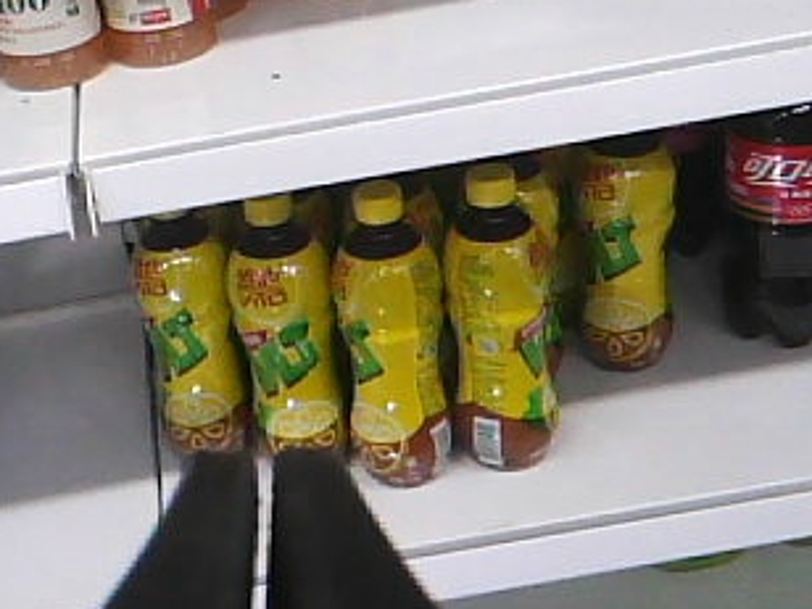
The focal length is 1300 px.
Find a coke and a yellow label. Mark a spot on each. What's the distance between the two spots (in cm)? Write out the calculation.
Coke: pixel (789, 154), depth ≈ 85.1 cm
Yellow label: pixel (280, 299), depth ≈ 80.5 cm
Gap in the image plane ≈ 34.4 cm
Depth gap = 85.1 − 80.5 = 4.6 cm
Straight-line distance = √(gap in the image plane² + depth gap²) = √(34.4² + 4.6²) = 34.7 cm
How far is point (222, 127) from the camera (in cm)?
67.0
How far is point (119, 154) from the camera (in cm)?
66.1
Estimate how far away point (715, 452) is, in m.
0.84
